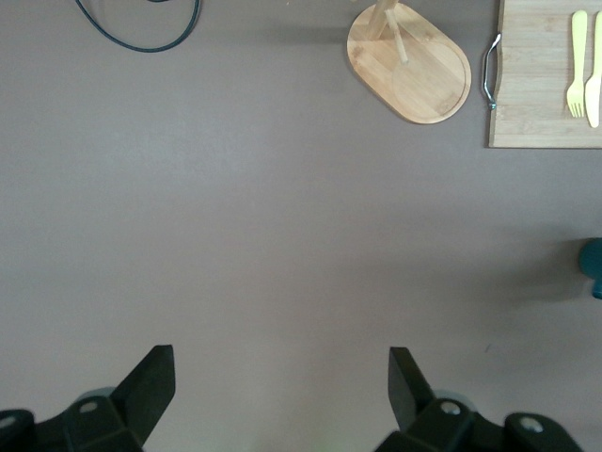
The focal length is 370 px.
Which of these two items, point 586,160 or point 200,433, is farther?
point 200,433

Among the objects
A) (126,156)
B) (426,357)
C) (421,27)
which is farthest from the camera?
(426,357)

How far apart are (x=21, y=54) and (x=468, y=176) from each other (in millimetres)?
772

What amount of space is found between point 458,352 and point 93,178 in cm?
71.8

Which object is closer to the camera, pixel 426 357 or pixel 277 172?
pixel 277 172

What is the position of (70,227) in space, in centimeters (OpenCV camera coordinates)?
(-41.2, -0.5, 63.7)

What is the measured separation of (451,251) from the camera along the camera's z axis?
63.6 cm

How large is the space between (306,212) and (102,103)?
389 mm

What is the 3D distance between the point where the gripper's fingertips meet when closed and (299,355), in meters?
0.529

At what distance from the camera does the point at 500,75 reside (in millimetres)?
578

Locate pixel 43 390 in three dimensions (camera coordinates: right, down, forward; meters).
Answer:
(-0.491, 0.302, 0.682)

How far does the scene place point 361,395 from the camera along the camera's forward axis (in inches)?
26.62

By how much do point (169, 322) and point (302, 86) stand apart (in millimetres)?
475

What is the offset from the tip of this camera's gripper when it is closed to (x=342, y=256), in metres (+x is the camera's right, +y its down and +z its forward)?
(0.078, -0.016, 0.475)

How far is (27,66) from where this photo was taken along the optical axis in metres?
0.599

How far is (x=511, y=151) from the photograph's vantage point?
24.01 inches

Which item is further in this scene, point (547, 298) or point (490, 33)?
point (547, 298)

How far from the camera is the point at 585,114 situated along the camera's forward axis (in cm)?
58.3

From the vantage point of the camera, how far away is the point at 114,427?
0.092 meters

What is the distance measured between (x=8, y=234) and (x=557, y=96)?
958mm

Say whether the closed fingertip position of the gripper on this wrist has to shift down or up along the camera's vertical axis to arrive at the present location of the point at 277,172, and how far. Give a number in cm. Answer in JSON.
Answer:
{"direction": "up", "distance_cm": 15.9}

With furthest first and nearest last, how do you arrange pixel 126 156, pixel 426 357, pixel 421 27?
pixel 426 357, pixel 126 156, pixel 421 27

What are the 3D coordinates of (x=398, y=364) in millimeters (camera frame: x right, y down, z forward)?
(35, 50, 135)

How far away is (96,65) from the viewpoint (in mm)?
598

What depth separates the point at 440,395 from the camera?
26.56 inches

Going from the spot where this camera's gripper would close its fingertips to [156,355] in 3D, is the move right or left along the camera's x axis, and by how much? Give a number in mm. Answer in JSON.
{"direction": "left", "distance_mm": 46}

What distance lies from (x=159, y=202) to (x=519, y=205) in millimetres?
621
